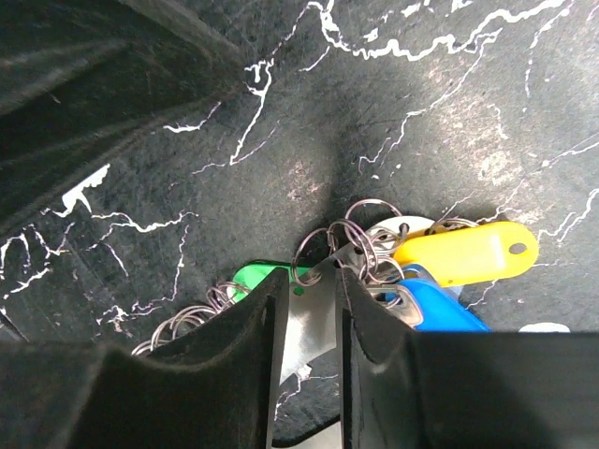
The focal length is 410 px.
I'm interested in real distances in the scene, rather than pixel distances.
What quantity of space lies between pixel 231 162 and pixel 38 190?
0.271ft

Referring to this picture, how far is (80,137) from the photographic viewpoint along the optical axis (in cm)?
8.9

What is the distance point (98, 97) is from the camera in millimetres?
85

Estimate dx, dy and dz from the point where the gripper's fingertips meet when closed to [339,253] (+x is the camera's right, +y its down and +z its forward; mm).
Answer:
(12, -8, 7)

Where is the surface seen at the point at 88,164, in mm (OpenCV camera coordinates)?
(-45, -13, 90)

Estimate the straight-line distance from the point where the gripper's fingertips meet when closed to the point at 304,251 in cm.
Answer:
1.7

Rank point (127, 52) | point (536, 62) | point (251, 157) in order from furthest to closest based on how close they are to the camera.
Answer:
point (251, 157) > point (536, 62) > point (127, 52)

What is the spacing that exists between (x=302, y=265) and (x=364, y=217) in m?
0.032

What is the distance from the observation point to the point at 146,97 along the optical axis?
0.092m

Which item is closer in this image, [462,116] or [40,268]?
[462,116]

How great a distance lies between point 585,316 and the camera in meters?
0.145

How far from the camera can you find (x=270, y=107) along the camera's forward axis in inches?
5.96

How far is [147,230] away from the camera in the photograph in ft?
0.581

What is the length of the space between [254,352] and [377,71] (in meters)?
0.101

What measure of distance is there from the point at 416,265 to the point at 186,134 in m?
0.100

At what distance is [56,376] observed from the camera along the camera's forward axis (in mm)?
35

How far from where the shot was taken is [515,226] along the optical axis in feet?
0.419

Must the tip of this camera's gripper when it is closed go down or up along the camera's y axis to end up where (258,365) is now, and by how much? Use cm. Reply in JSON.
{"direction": "down", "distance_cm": 1.7}

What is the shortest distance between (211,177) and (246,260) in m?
0.036

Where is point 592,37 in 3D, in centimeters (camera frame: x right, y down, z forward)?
(9.4, -6.0, 12.2)

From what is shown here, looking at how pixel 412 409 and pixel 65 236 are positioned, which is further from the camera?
pixel 65 236

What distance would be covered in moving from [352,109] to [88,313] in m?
0.152

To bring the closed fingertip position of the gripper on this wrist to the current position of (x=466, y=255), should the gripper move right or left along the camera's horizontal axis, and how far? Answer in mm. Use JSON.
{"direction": "right", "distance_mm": 53}

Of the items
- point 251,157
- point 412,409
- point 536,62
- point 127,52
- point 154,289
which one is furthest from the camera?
point 154,289

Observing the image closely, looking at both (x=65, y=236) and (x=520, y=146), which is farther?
(x=65, y=236)

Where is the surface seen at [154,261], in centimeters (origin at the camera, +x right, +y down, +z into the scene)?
(-6.2, 1.6, 18.0)

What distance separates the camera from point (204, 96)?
101 mm
